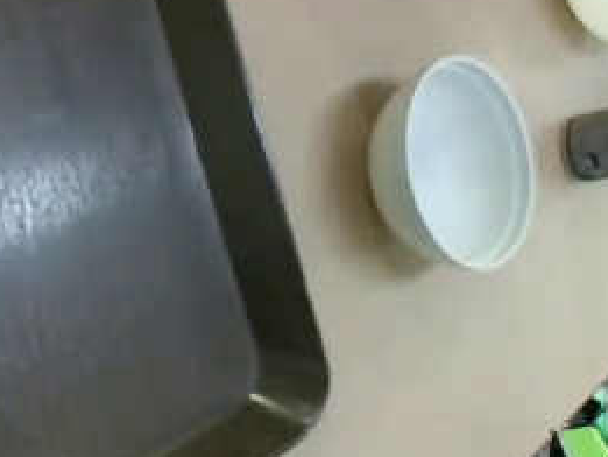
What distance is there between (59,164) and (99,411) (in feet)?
0.343

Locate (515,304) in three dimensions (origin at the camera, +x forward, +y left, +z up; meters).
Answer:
(0.558, -0.143, -0.052)

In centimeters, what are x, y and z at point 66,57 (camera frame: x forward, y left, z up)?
(34.1, 10.0, 7.1)

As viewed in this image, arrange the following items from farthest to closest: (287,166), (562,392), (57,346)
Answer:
(562,392) → (287,166) → (57,346)

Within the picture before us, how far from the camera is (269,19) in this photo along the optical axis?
16.91 inches

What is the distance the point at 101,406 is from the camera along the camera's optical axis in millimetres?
344

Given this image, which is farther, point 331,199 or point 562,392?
point 562,392

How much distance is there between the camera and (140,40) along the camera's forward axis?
0.369 m

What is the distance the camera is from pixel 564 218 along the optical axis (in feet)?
1.973

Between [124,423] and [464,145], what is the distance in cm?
26.4

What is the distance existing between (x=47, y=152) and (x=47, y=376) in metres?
0.091

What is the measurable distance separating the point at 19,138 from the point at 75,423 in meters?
0.118

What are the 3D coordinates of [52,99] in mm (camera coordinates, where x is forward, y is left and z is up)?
(335, 104, 53)

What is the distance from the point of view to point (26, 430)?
0.317 m

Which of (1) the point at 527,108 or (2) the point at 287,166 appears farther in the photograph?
(1) the point at 527,108

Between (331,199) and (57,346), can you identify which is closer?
(57,346)

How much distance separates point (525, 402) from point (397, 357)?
12.7 centimetres

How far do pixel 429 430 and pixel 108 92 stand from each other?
0.270m

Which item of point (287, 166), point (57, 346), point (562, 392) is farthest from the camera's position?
point (562, 392)

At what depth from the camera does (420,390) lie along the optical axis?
1.584ft

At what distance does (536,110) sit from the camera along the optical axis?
589 mm

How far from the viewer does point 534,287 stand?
56.9 cm

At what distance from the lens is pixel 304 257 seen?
43.2cm
